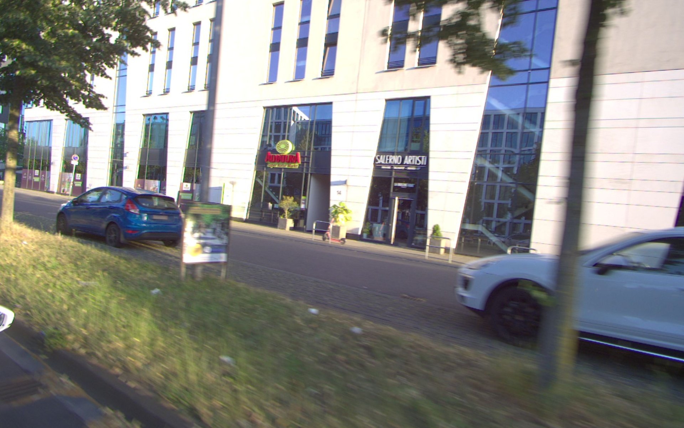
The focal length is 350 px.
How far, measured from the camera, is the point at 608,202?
13.0 meters

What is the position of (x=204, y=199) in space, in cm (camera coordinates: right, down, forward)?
(-210, -35, 531)

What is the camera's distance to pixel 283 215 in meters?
19.4

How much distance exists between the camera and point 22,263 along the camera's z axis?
17.4ft

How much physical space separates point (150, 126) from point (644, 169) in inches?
1170

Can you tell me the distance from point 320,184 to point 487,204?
362 inches

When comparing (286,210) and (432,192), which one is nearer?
(432,192)

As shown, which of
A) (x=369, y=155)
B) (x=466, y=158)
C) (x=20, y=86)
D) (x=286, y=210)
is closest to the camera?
(x=20, y=86)

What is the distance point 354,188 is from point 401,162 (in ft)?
8.92

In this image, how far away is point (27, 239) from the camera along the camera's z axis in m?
7.36

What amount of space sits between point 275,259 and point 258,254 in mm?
835

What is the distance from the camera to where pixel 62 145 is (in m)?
32.8

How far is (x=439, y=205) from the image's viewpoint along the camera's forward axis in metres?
15.9

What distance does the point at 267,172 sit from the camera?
24206mm

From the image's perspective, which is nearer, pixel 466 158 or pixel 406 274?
pixel 406 274

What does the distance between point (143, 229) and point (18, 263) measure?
3.13m

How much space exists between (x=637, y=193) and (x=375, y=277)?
10658 mm

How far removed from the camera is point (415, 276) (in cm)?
958

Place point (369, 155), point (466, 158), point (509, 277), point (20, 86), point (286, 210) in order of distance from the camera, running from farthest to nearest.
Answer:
point (286, 210) > point (369, 155) > point (466, 158) > point (20, 86) > point (509, 277)

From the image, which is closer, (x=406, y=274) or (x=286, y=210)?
(x=406, y=274)

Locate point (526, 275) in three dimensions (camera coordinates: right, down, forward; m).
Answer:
(2.34, 0.63, 4.49)

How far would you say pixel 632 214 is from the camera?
12.6m

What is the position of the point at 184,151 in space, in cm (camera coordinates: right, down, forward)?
(-1115, -486, 2459)
